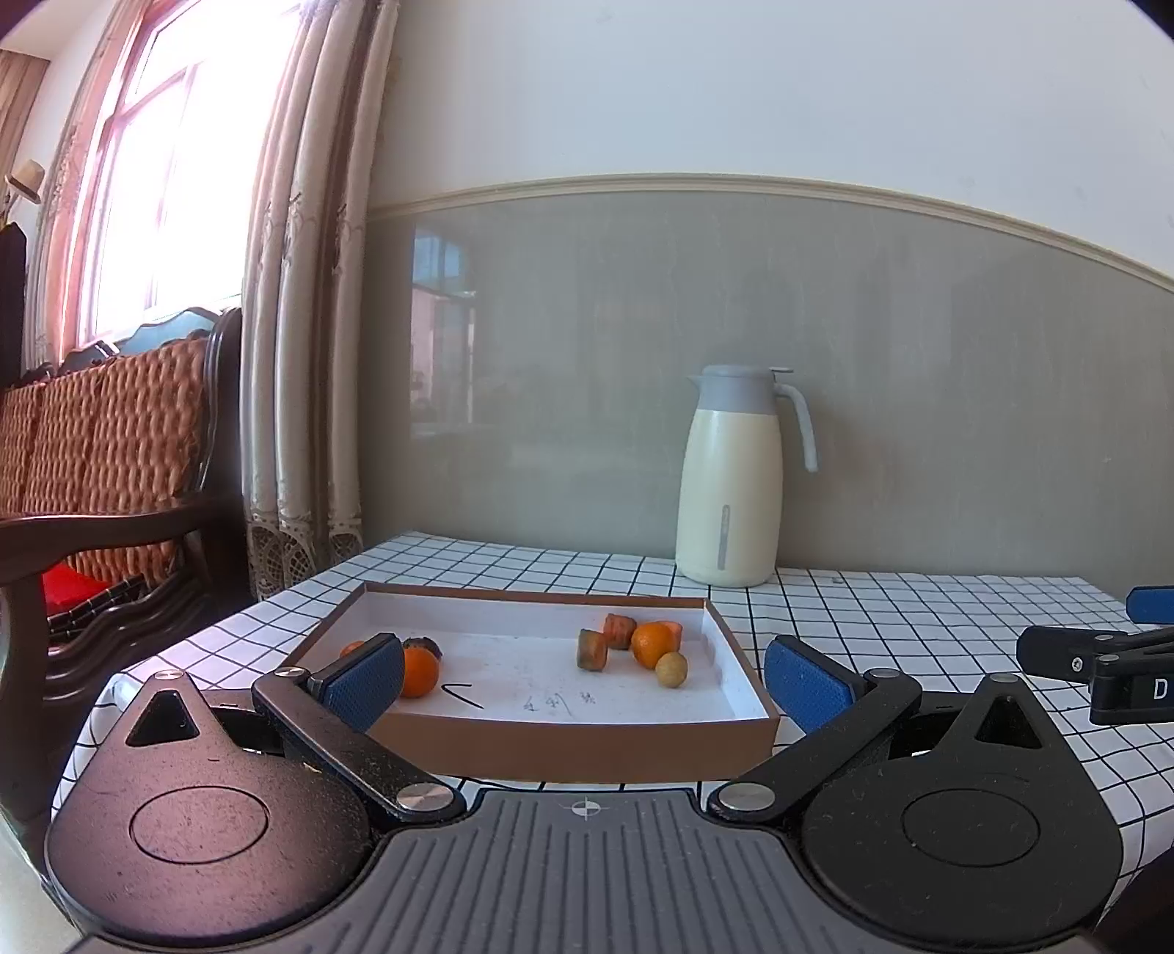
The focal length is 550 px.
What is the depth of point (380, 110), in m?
0.720
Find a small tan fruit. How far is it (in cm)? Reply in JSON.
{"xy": [672, 668], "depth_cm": 42.3}
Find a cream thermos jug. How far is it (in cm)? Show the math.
Location: (728, 478)
Opposite edges: (735, 588), (762, 366)
Apparent span = √((762 − 735)² + (588 − 366)²) = 224 px
Physical span ≈ 27.6 cm
Depth = focal length × physical span ÷ apparent span = 550 × 27.6 ÷ 224 = 67.8 cm
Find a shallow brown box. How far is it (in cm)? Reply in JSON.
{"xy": [588, 742], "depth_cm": 30.2}
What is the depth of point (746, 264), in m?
0.712
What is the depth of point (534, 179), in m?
0.761
